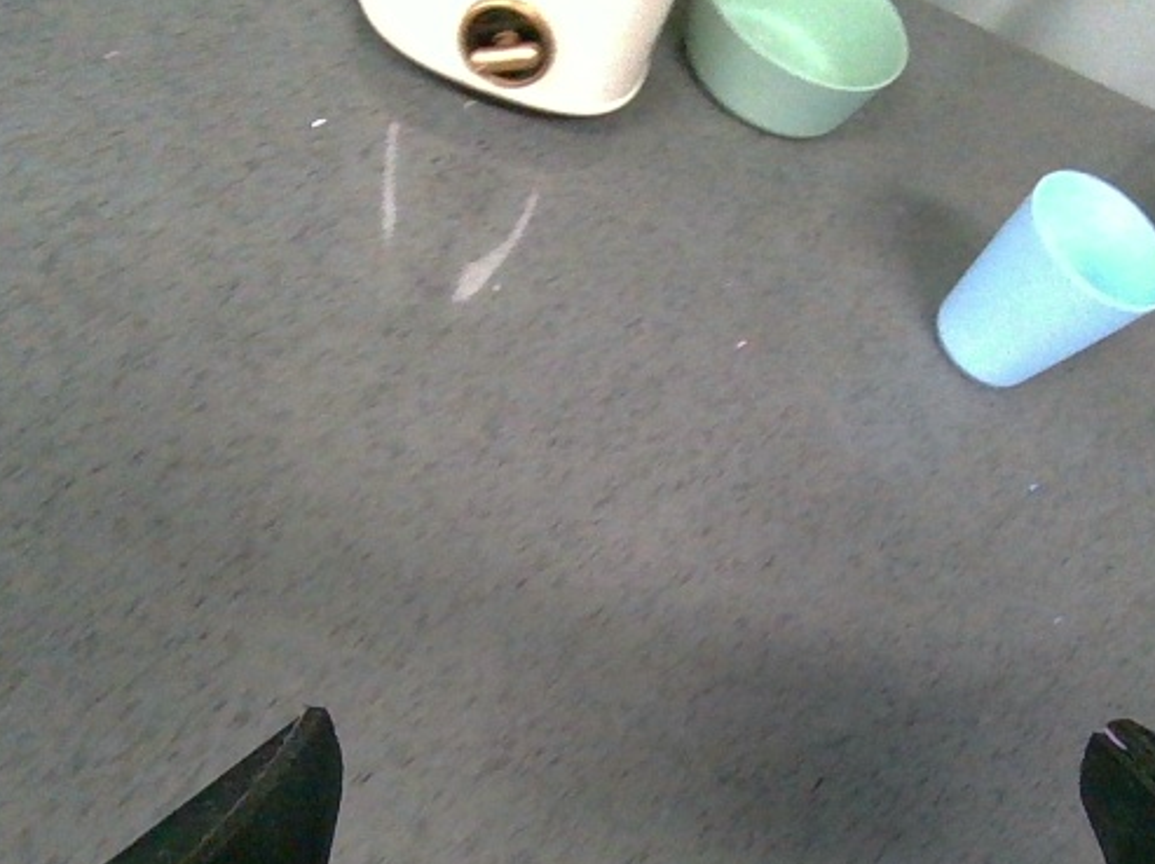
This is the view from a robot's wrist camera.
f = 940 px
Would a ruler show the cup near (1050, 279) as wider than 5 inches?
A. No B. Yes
A
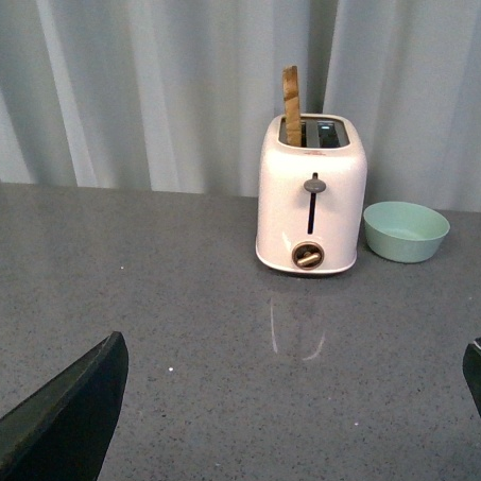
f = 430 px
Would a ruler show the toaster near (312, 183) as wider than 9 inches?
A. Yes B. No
B
